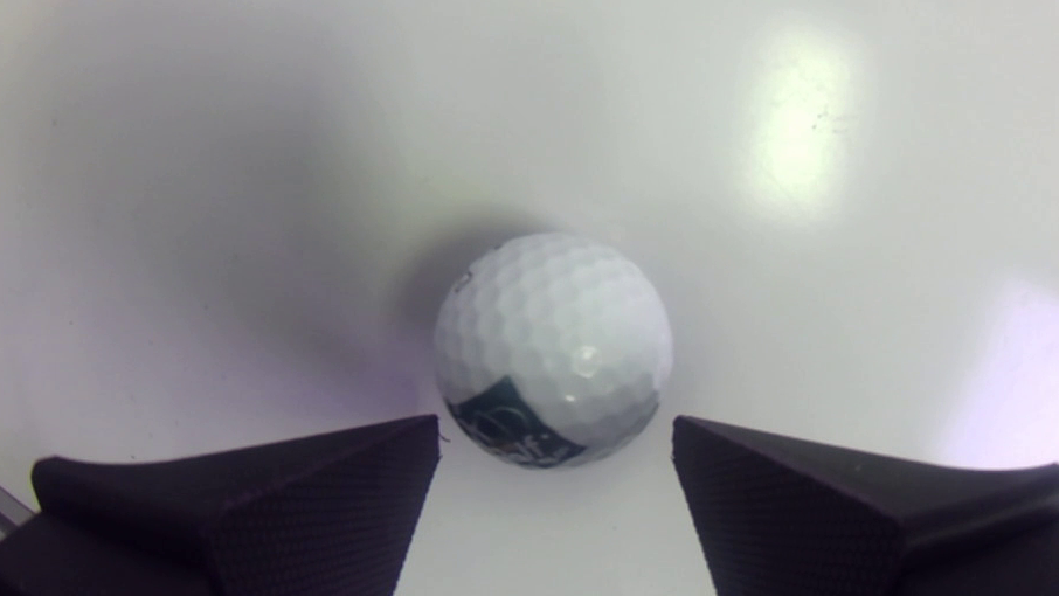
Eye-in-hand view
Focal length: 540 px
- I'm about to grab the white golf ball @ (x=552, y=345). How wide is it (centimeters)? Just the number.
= 4.7
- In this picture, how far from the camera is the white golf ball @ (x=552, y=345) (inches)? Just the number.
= 3.8
